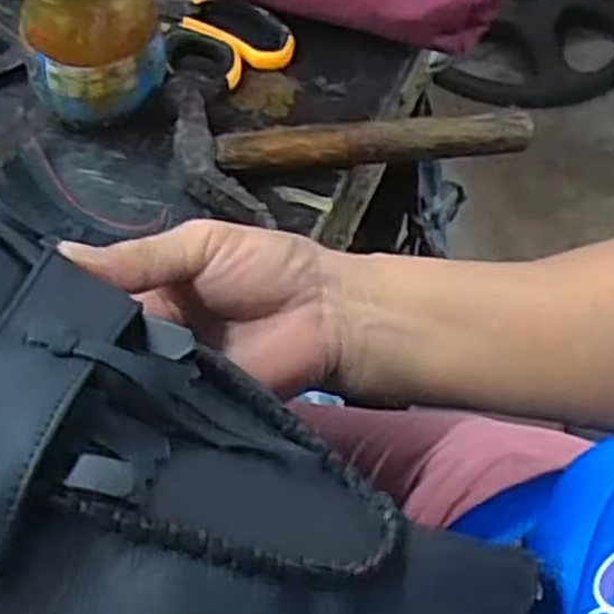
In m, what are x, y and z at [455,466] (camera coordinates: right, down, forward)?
(0.083, 0.090, 0.509)

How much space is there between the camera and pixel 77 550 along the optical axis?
223 millimetres

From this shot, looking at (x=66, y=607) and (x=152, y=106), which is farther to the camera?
(x=152, y=106)

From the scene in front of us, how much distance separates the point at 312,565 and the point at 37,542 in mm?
71

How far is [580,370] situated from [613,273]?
0.136 ft

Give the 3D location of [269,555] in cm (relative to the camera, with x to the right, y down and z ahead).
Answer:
(-1.0, 6.5, 23.4)

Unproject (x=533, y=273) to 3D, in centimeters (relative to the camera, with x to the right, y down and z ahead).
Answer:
(9.2, -1.4, 36.6)

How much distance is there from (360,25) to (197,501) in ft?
1.133

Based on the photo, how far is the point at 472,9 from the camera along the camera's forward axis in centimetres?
50.3

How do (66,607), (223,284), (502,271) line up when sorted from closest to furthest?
(66,607)
(223,284)
(502,271)

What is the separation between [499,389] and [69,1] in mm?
267

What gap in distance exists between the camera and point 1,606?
219mm

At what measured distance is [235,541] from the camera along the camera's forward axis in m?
0.233

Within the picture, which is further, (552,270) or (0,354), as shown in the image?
(552,270)

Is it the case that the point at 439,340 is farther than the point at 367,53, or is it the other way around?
the point at 367,53

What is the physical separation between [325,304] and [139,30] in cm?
18.5

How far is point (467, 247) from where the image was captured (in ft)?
4.599

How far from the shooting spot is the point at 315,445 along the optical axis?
0.283 meters

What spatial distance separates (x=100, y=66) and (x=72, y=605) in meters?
0.292

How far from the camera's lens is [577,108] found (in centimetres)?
154.2

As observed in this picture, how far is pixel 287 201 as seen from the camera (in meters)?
0.453

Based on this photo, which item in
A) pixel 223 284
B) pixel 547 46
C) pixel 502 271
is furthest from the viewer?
pixel 547 46

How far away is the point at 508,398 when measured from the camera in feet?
1.204
